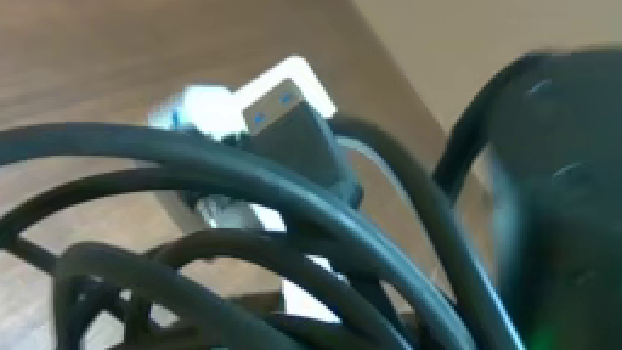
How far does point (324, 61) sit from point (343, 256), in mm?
714 mm
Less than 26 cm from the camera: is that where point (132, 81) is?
no
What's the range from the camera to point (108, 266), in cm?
11.0 cm
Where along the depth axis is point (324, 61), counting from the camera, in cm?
80.8 cm
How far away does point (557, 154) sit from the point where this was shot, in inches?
5.6 in
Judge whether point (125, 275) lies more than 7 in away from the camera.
no
